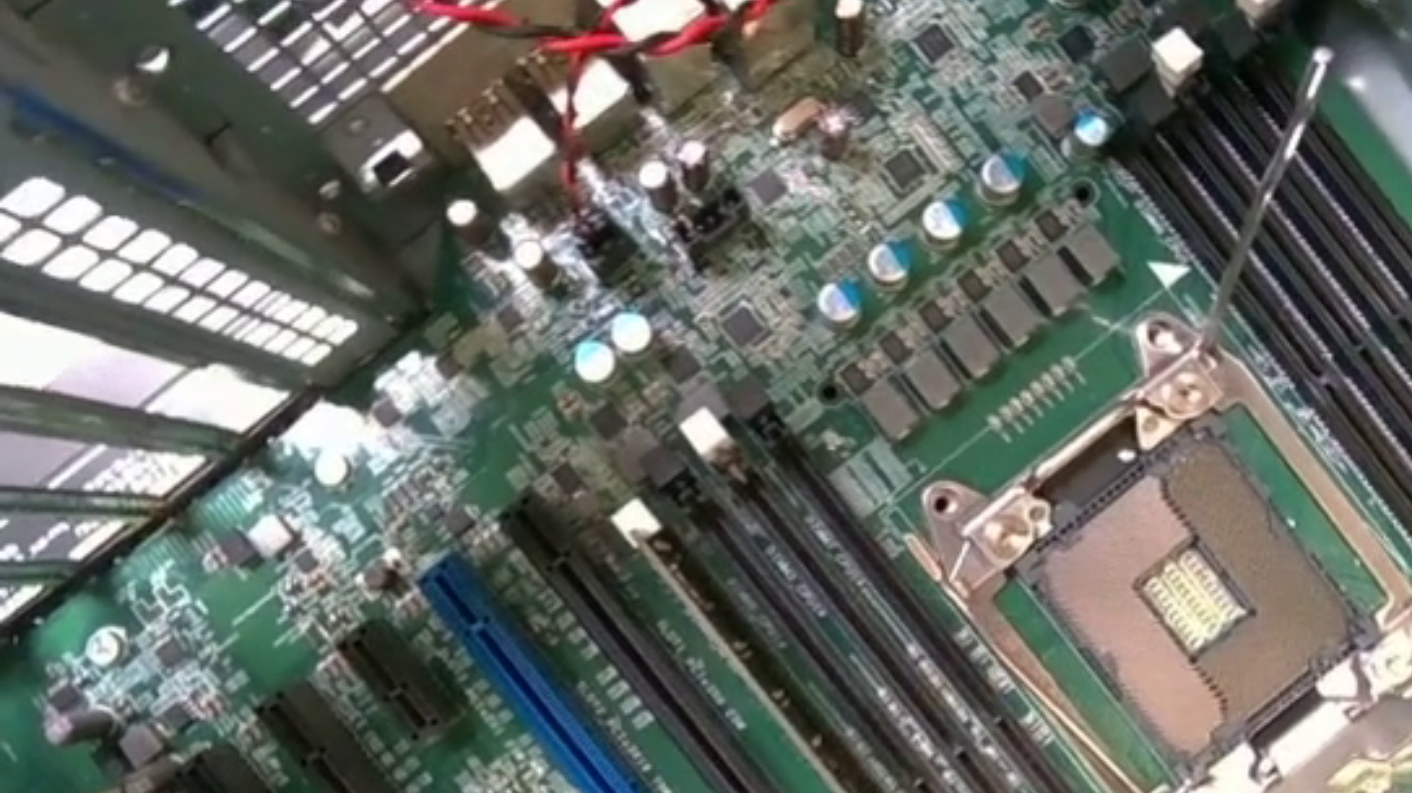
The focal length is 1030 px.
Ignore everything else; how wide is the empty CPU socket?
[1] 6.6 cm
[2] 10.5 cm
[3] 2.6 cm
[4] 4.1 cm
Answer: 1
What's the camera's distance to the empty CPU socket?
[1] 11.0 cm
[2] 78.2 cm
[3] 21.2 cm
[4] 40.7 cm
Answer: 3
